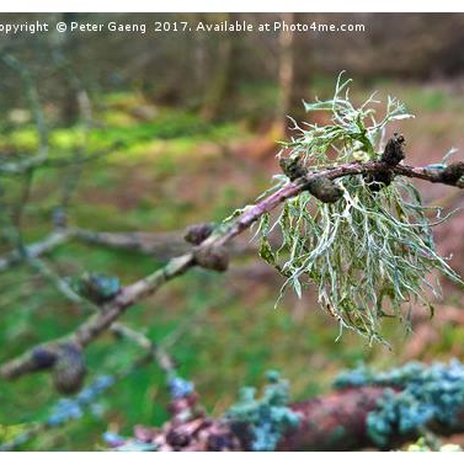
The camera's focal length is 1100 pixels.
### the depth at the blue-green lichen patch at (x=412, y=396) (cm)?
38.4

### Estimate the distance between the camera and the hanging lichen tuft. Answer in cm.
27.9

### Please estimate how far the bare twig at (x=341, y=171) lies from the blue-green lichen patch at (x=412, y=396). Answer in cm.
13.9

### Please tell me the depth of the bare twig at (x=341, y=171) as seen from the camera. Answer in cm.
26.7

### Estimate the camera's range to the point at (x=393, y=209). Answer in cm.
28.4

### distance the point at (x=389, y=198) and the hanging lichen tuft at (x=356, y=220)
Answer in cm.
1.1

